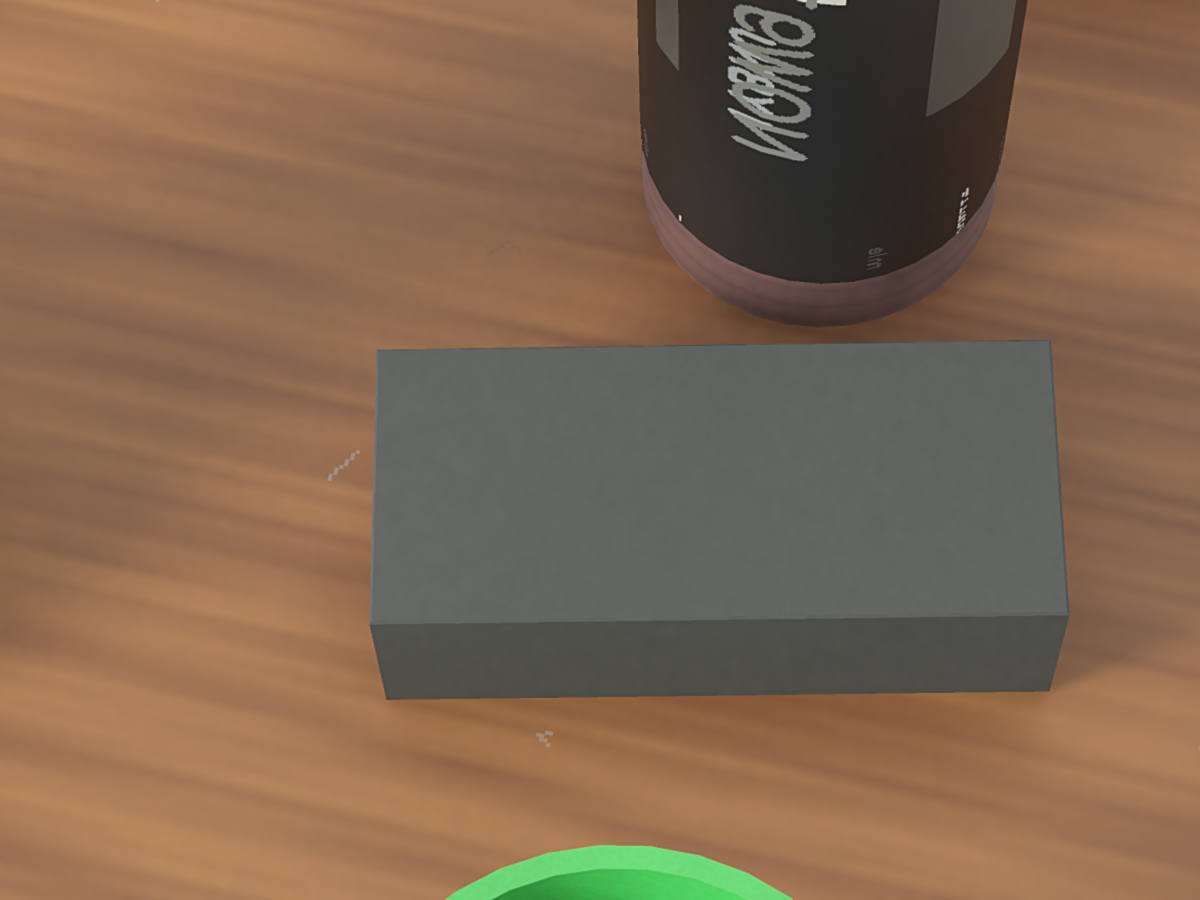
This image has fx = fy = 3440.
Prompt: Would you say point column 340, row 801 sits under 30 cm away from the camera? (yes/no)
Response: no

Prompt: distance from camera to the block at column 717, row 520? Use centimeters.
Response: 50.0

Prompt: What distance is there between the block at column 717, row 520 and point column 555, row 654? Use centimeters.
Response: 3.1

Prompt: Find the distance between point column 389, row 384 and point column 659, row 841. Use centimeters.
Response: 7.9

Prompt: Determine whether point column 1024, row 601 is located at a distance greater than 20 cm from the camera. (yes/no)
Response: yes

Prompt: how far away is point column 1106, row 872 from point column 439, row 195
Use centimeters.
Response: 15.4

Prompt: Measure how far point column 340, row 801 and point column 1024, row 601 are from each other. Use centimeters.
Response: 10.7

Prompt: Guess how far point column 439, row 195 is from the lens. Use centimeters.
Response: 56.0

